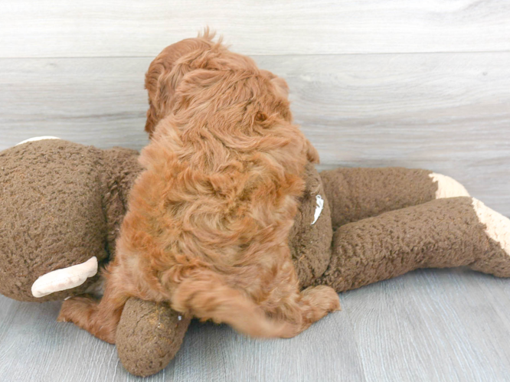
Query: Looking at the curly brown puppy located at (213, 202), how wide is it? Use centimetres.
Result: 15.6 cm
Query: Length of the straight line joining the curly brown puppy located at (213, 202) and the brown stuffed animal located at (330, 235)? Use centimetres.
Result: 20.8 cm
Query: Compare the depth of the curly brown puppy located at (213, 202) and the brown stuffed animal; which is closer to the camera?
Result: the curly brown puppy
